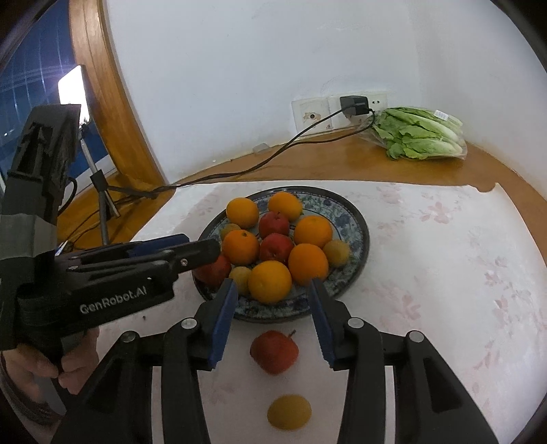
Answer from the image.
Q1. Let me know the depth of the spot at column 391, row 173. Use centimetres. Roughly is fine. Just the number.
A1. 28

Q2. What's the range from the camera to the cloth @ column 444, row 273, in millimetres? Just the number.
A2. 142

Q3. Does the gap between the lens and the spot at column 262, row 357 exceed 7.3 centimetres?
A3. yes

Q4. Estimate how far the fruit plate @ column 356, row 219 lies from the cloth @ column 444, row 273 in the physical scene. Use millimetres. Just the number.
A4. 106

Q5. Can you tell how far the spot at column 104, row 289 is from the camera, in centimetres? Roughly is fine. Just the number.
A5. 6

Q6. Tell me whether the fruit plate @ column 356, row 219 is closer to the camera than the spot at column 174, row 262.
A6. no

